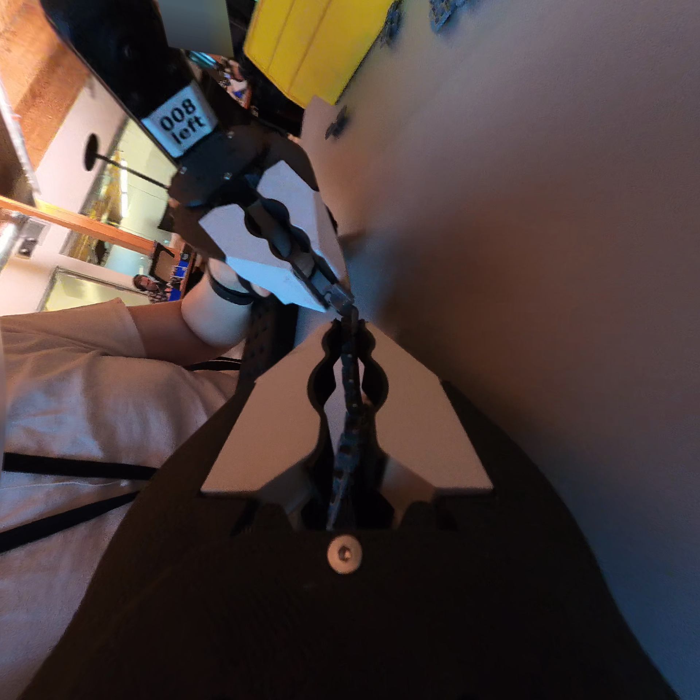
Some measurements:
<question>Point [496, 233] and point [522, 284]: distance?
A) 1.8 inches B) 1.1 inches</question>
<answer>B</answer>
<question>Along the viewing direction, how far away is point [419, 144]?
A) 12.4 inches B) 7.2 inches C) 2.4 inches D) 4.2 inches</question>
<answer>B</answer>
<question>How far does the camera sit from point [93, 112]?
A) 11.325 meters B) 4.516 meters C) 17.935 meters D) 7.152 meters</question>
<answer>B</answer>
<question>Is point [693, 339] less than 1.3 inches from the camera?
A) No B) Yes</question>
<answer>A</answer>
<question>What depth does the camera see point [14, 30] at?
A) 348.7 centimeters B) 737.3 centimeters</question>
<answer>A</answer>
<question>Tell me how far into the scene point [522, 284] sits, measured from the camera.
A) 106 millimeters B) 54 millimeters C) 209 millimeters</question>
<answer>A</answer>
